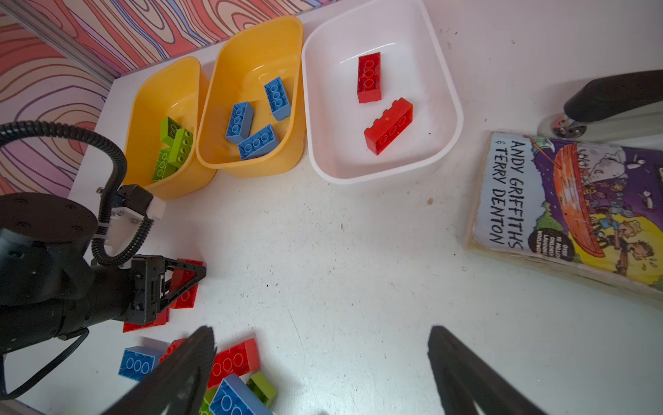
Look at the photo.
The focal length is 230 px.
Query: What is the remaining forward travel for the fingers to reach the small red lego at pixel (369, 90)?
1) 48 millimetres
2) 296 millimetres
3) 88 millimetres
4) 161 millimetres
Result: 2) 296 millimetres
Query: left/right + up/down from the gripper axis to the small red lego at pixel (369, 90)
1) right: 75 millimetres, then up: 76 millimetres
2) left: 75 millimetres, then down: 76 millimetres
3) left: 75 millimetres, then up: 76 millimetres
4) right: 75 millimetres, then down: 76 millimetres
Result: 1) right: 75 millimetres, then up: 76 millimetres
